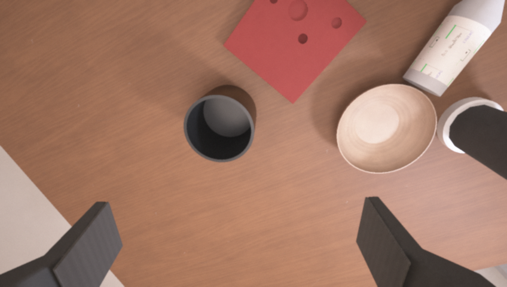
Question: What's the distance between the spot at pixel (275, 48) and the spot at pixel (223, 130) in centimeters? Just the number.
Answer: 16.3

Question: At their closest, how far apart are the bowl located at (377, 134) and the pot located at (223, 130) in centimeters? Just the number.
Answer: 12.9

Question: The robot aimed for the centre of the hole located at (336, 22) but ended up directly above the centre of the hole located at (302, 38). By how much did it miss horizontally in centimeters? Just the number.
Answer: 5.1

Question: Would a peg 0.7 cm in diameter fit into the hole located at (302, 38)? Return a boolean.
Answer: true

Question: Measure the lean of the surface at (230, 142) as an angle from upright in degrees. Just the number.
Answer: 2

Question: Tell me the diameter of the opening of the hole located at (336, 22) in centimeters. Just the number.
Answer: 1.5

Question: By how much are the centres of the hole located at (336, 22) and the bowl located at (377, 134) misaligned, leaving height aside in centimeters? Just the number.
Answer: 17.8

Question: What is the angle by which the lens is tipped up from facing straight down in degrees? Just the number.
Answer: 23

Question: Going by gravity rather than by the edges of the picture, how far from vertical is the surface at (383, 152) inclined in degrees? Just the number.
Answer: 60

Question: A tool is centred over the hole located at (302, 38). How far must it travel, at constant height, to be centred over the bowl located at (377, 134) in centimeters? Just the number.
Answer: 19.0

